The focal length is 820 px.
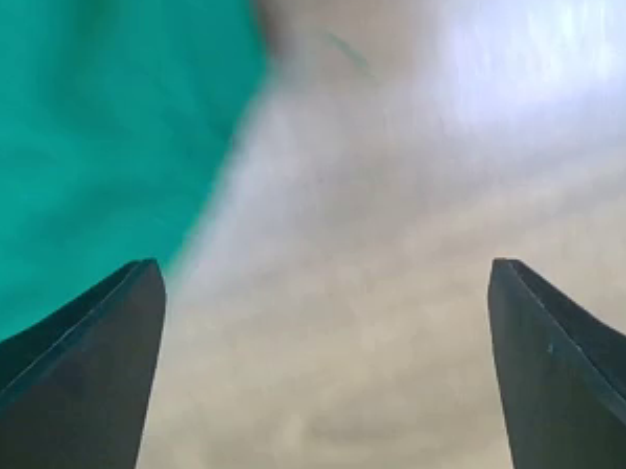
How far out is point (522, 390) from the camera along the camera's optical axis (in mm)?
126

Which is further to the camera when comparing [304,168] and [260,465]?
[260,465]

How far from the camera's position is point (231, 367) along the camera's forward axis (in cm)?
25.0

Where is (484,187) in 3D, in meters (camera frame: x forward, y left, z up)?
(0.220, -0.046, 0.013)

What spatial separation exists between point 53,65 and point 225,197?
0.06 meters

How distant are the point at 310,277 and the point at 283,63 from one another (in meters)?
0.06

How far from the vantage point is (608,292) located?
0.778ft

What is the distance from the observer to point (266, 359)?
24.8cm

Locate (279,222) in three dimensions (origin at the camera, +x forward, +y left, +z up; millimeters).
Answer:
(225, 9, 3)

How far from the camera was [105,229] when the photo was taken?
0.23m

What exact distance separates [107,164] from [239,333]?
6.4cm

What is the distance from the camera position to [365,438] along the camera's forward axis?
0.868 feet

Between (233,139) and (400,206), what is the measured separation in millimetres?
48

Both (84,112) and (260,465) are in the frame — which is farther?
(260,465)

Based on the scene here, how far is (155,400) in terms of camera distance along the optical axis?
25.7cm

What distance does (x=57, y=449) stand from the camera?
10.3 cm

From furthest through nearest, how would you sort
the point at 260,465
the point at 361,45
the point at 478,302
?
the point at 260,465 → the point at 478,302 → the point at 361,45

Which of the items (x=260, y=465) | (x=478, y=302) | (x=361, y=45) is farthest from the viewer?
(x=260, y=465)

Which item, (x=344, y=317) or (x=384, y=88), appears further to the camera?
(x=344, y=317)

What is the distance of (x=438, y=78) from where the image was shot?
204 millimetres

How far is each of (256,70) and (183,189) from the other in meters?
0.04

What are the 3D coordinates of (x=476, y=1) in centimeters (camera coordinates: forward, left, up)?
(19.4, -4.0, 5.7)

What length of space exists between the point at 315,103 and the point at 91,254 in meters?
0.08
